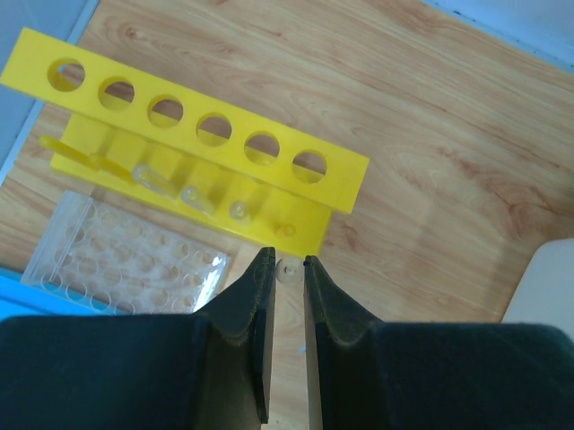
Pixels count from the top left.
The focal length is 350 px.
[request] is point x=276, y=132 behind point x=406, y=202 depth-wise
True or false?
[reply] False.
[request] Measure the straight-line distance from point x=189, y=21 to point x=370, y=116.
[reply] 0.187 m.
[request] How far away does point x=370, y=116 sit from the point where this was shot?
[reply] 0.324 m.
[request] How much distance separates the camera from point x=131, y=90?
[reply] 0.302 m.
